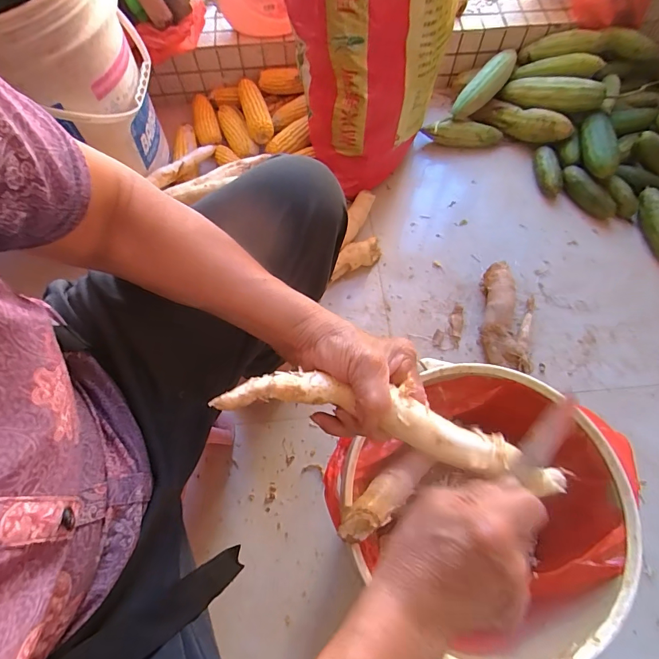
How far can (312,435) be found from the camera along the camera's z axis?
2.259 feet

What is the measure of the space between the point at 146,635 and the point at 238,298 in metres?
0.27

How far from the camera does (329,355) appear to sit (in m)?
0.30

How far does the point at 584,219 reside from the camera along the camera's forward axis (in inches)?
34.54

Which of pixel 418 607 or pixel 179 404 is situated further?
pixel 179 404

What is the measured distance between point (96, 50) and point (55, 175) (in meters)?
0.50

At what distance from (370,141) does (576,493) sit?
66.5 cm

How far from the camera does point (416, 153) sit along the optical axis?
38.51 inches

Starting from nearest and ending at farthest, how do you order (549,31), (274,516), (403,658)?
(403,658), (274,516), (549,31)

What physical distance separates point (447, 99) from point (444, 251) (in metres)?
0.48

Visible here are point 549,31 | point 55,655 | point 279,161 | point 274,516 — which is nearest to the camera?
point 55,655

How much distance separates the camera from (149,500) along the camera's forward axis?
331mm

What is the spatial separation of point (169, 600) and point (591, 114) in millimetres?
1171

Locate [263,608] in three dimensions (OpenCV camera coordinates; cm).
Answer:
(-9.6, 40.6, 58.3)

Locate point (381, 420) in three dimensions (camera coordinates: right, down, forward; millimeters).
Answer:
(38, 66, 289)

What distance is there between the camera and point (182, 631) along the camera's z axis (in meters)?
0.33

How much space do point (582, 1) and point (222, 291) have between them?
1226 mm

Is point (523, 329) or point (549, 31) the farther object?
point (549, 31)

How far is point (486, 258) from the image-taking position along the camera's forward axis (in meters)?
0.84

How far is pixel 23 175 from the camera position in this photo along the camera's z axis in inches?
8.01

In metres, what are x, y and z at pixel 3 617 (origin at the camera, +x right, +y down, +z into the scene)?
(-0.147, 0.130, 0.180)

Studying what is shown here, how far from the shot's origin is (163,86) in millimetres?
918

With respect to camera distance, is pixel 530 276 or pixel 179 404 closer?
pixel 179 404
